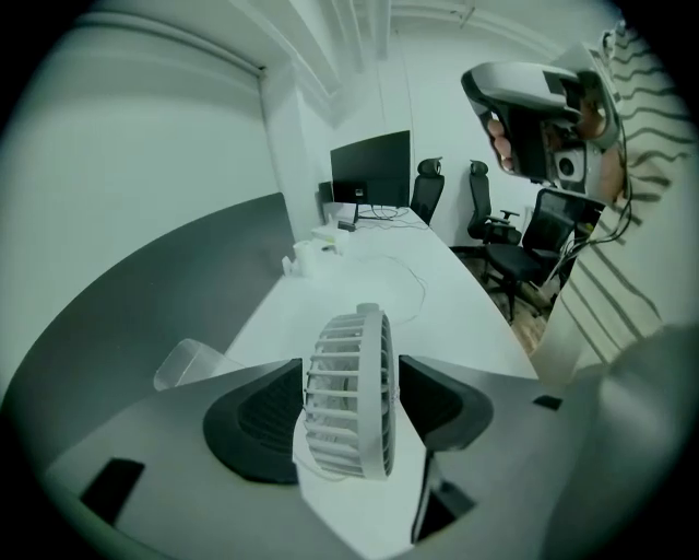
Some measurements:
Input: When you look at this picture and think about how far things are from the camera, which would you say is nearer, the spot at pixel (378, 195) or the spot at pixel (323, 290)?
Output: I'd say the spot at pixel (323, 290).
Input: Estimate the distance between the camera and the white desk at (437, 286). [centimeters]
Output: About 39.9 cm from the camera.
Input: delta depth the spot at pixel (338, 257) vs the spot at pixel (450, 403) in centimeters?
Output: It's 54.0 cm deeper.
